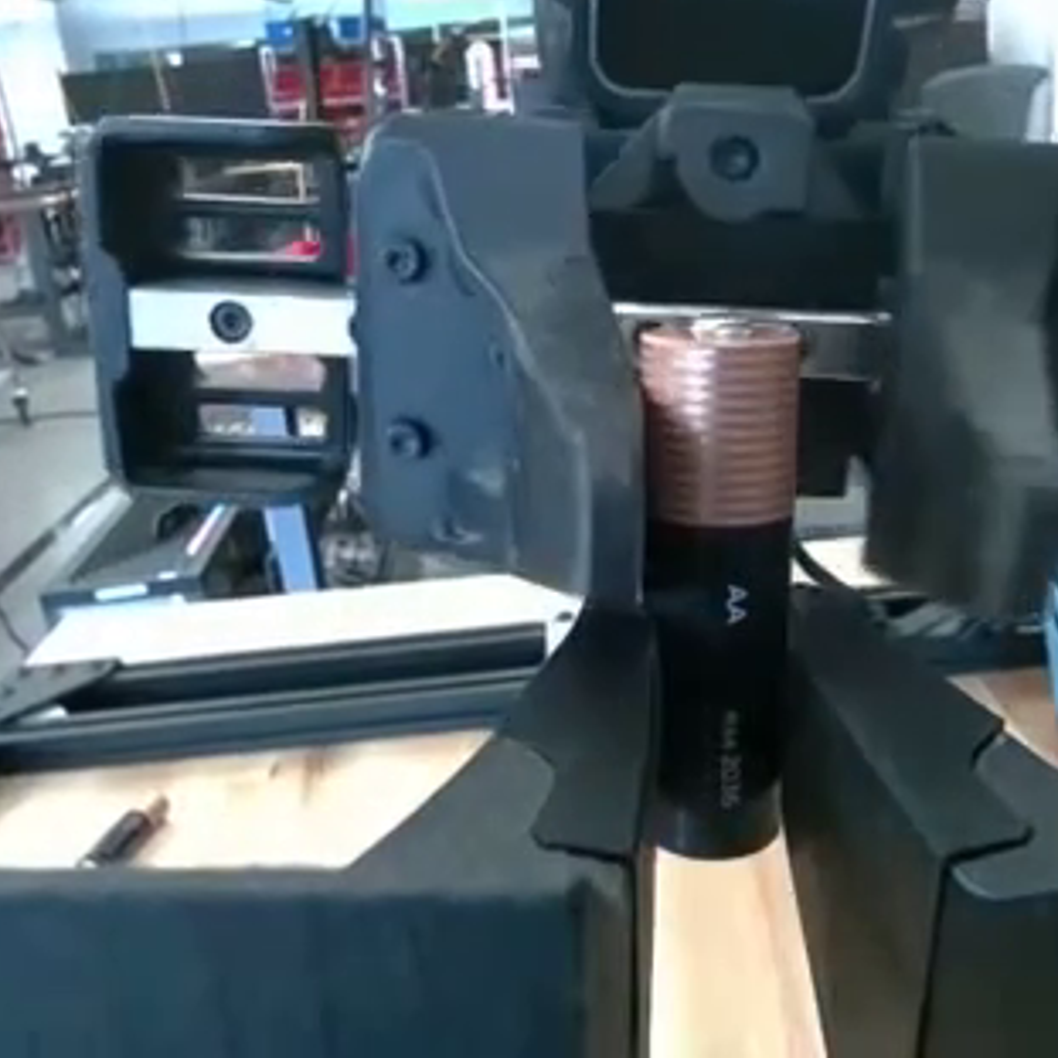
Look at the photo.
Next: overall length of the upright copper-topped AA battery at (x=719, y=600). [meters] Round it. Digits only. 0.05
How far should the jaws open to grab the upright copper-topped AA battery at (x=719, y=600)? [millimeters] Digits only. 12
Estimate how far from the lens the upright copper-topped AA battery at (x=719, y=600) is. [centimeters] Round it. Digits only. 9
